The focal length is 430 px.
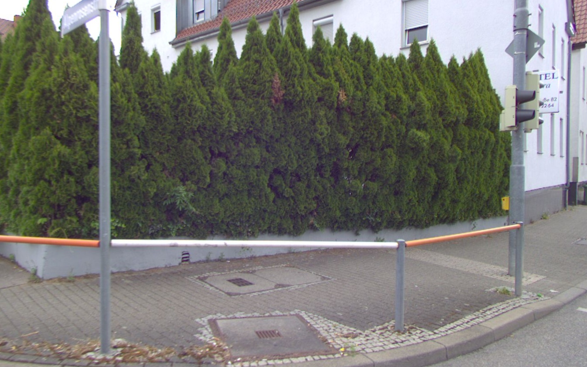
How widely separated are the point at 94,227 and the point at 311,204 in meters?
3.45

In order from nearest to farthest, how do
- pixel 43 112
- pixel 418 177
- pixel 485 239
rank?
pixel 43 112, pixel 418 177, pixel 485 239

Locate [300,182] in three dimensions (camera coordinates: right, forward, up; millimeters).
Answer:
(108, 7044, 15)

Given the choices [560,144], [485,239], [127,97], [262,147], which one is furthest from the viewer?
[560,144]

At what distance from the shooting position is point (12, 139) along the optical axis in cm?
498

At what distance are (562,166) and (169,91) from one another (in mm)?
16492

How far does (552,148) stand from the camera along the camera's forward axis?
51.3ft

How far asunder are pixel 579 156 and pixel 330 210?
740 inches

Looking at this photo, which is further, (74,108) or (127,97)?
(127,97)

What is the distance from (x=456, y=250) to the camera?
330 inches

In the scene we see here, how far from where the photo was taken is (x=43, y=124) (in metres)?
4.83

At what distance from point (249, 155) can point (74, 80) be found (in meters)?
2.55

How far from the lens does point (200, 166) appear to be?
232 inches

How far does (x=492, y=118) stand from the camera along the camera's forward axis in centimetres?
988

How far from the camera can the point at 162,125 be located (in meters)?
5.52

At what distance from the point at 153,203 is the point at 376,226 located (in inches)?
175

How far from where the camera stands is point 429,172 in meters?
8.72

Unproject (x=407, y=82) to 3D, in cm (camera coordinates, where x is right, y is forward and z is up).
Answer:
(213, 850, 184)

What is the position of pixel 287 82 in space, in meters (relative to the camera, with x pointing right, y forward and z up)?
(-0.10, 6.63, 1.48)

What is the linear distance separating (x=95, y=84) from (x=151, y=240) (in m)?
2.07

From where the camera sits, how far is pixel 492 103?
9857 millimetres

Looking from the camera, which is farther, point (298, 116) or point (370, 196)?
point (370, 196)

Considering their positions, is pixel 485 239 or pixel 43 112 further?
pixel 485 239
